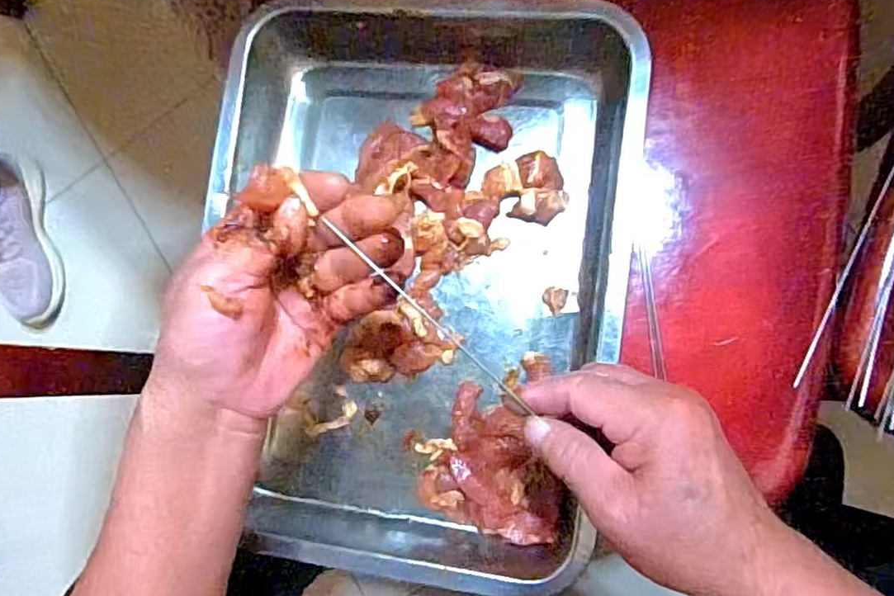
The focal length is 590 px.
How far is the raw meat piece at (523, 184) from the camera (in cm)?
37.1
